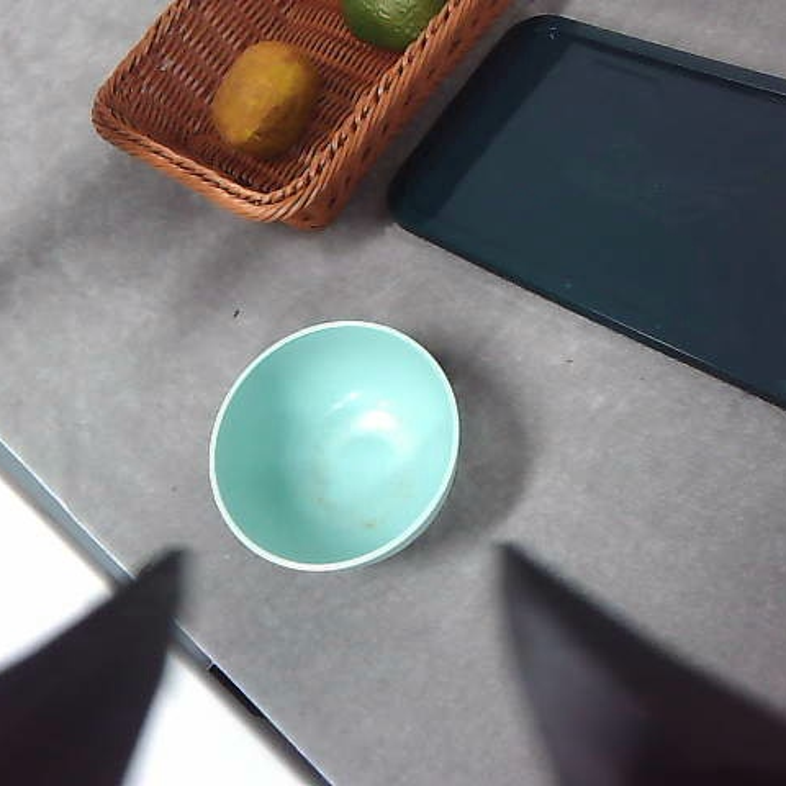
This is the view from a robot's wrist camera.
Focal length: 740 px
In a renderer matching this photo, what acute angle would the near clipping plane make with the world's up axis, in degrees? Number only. 63
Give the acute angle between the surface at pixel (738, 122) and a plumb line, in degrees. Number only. 90
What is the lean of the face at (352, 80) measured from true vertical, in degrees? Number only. 88
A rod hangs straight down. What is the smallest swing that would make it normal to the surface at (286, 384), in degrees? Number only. 71
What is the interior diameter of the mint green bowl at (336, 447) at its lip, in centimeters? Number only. 11.1
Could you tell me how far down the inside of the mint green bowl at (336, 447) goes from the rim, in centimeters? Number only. 5.6
